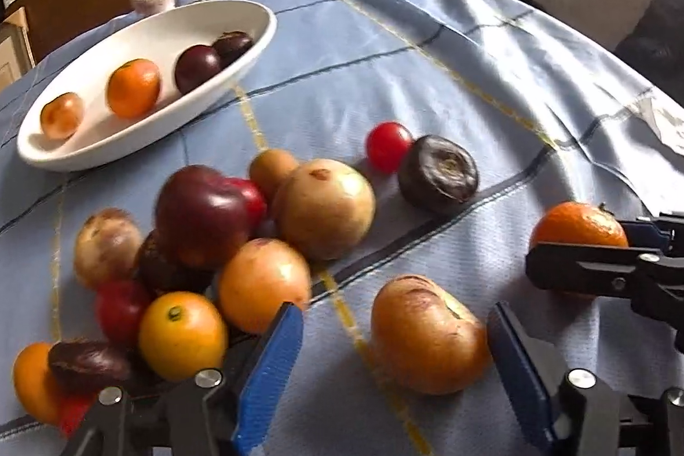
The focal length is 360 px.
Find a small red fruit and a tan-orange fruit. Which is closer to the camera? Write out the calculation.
Small red fruit: pixel (390, 145), depth ≈ 18.4 cm
Tan-orange fruit: pixel (429, 342), depth ≈ 10.0 cm
Compare the depths: 10.0 < 18.4
Closer to the camera: tan-orange fruit
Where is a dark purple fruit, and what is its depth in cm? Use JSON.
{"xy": [438, 175], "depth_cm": 16.5}
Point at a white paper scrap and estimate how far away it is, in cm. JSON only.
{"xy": [682, 139], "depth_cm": 23.0}
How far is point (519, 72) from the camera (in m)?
0.277
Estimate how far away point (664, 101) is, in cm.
25.8
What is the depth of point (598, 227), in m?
0.128
